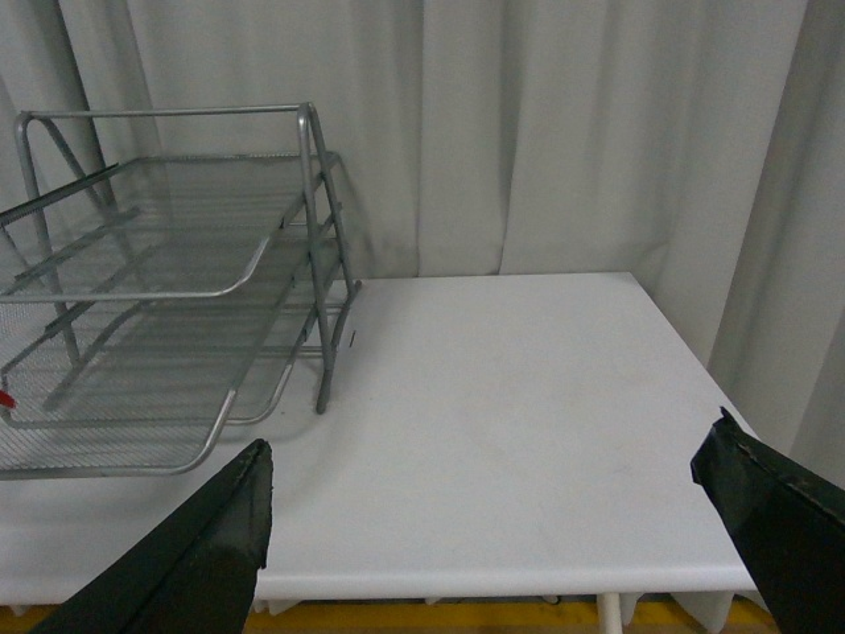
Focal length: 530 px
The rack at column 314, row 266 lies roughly 0.42 m from the fingertips.
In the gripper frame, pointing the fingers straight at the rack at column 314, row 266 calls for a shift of 0.11 m to the left and 0.13 m down.
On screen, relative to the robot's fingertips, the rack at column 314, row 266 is higher.
